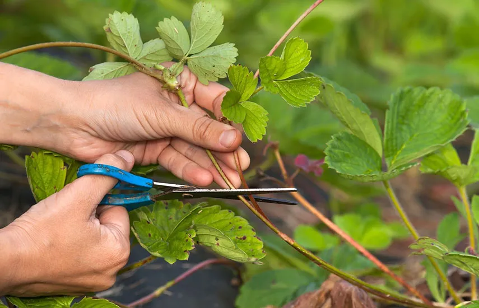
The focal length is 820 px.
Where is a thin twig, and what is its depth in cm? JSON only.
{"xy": [342, 232], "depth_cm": 68.8}
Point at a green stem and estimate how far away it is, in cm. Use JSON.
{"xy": [416, 237], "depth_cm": 69.3}
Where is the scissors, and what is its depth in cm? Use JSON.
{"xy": [167, 189], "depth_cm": 64.3}
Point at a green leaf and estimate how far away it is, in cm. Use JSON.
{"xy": [357, 159], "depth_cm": 67.2}
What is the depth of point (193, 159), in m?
0.687
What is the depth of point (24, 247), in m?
0.590
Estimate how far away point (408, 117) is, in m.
0.711
